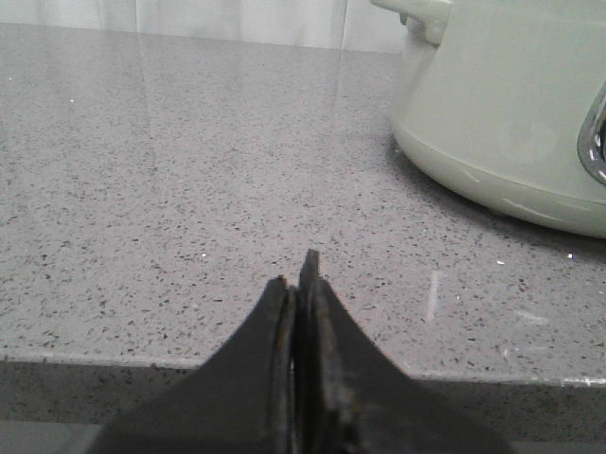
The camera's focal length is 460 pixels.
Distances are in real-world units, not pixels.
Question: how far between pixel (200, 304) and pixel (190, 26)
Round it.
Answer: About 63cm

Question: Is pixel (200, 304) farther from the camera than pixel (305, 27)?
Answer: No

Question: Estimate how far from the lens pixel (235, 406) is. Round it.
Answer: About 6cm

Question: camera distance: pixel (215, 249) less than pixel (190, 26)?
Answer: Yes

